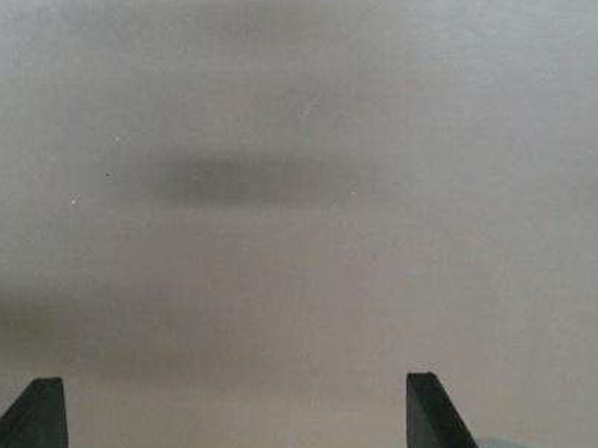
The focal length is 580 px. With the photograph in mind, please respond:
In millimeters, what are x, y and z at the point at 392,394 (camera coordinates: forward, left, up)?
(440, -68, -125)

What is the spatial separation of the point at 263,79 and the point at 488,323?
225 mm

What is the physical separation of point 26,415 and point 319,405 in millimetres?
347

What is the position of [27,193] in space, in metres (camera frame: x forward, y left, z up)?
(0.424, 0.203, 0.023)

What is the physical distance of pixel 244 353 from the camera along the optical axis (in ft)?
1.464

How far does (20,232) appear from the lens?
0.437m

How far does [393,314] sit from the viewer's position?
1.364 feet

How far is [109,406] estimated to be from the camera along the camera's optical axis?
0.485 meters

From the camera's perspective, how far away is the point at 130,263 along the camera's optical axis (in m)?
0.432

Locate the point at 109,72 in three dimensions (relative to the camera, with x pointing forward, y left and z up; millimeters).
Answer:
(380, 128, 103)

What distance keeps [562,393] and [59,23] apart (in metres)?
0.430

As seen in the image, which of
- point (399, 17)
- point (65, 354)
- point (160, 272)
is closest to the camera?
point (399, 17)

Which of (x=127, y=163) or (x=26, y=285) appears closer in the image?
(x=127, y=163)

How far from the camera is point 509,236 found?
0.383 meters

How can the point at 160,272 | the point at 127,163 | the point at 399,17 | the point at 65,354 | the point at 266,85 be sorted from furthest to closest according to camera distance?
the point at 65,354 → the point at 160,272 → the point at 127,163 → the point at 266,85 → the point at 399,17

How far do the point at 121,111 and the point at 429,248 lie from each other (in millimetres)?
229

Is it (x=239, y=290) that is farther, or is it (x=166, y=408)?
(x=166, y=408)

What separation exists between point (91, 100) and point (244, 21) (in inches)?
4.80

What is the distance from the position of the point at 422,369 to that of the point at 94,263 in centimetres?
25.4

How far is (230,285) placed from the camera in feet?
1.400

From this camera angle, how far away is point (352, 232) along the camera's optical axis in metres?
0.398

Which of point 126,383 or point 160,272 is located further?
point 126,383

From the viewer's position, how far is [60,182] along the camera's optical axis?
41.6cm
